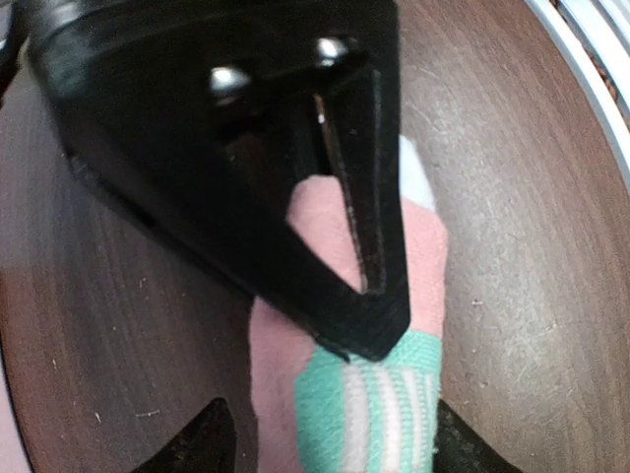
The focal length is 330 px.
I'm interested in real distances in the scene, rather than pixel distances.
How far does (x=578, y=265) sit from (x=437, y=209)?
0.062 meters

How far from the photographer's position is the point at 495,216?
0.111 metres

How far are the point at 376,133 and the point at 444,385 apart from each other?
3.70 inches

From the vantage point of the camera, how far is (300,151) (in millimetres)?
84

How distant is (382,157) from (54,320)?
20.6 centimetres

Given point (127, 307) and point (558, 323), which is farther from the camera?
point (127, 307)

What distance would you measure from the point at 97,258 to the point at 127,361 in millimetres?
55

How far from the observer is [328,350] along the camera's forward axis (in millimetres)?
63

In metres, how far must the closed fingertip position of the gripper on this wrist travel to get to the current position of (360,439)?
0.039

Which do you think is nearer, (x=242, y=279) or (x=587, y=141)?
(x=242, y=279)

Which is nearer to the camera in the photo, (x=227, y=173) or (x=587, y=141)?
(x=227, y=173)

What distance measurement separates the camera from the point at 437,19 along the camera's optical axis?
0.120m

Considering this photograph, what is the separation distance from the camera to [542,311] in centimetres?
10.5

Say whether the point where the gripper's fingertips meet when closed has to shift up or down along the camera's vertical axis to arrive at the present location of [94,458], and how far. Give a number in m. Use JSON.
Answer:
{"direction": "down", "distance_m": 0.077}

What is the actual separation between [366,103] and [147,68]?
42 millimetres

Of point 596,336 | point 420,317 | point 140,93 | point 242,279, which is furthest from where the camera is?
point 596,336

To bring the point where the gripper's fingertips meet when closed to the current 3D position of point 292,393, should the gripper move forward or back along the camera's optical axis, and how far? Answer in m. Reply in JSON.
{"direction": "back", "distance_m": 0.031}

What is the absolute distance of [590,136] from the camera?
4.08 inches

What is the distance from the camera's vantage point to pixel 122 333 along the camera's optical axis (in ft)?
0.458

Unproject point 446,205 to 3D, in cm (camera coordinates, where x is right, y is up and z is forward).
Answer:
(4.5, 1.5, 11.5)

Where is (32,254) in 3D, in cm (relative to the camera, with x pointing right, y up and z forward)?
(-19.2, -0.5, 16.1)

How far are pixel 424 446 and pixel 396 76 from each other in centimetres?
7.9

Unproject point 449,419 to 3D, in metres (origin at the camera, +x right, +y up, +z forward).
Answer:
(0.034, -0.047, 0.077)

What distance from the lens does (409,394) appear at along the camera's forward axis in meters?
0.065

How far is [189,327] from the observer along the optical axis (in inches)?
5.19

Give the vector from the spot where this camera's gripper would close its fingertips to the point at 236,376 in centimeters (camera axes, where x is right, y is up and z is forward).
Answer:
(-3.7, 0.0, 3.3)

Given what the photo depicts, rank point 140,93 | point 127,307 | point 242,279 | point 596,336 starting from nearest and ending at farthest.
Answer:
point 140,93 < point 242,279 < point 596,336 < point 127,307
